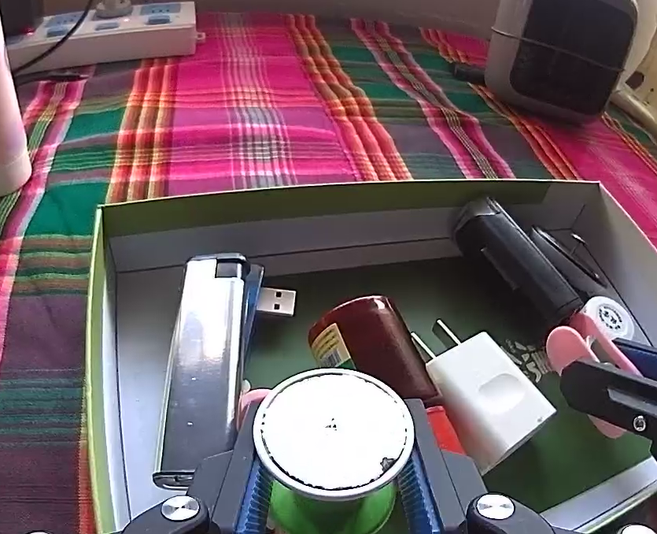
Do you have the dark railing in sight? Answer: No.
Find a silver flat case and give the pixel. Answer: 202,361
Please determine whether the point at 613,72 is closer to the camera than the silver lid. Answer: No.
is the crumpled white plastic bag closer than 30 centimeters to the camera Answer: Crumpled white plastic bag not found.
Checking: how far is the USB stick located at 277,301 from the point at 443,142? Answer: About 18.0 centimeters.
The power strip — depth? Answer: About 30.7 centimeters.
